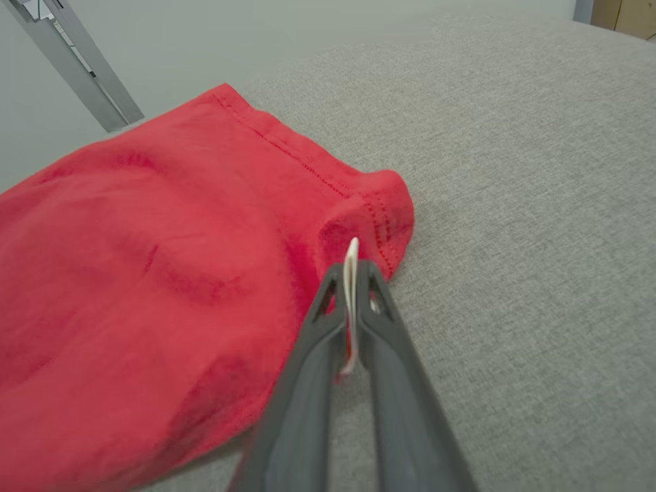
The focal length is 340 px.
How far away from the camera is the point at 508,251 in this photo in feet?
0.420

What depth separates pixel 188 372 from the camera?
107 mm

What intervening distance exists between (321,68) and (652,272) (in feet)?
0.917

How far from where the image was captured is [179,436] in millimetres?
102

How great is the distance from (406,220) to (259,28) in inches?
23.51

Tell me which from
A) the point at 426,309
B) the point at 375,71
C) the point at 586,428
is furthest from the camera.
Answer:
the point at 375,71

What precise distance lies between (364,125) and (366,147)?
0.080ft

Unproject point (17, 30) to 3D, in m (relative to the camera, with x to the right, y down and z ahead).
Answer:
(-0.467, -0.324, 0.493)

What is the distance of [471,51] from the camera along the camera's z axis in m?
0.251

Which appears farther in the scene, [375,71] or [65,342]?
[375,71]

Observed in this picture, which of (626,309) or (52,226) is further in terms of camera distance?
(52,226)

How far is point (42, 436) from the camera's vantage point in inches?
4.12

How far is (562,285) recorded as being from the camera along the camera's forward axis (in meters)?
0.115

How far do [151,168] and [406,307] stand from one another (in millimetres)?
158

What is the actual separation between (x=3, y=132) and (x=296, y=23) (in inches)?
21.21

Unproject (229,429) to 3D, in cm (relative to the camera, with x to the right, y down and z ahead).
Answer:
(-3.0, 5.6, 10.4)

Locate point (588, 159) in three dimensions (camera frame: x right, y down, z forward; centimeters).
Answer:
(12.1, -4.0, 15.1)

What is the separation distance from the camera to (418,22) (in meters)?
0.329

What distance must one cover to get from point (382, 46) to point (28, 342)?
324mm

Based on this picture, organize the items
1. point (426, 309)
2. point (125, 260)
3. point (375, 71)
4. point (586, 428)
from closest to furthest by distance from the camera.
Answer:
point (586, 428)
point (426, 309)
point (125, 260)
point (375, 71)

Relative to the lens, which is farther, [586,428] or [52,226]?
[52,226]

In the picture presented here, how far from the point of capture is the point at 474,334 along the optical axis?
112mm

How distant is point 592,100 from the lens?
17.8 cm
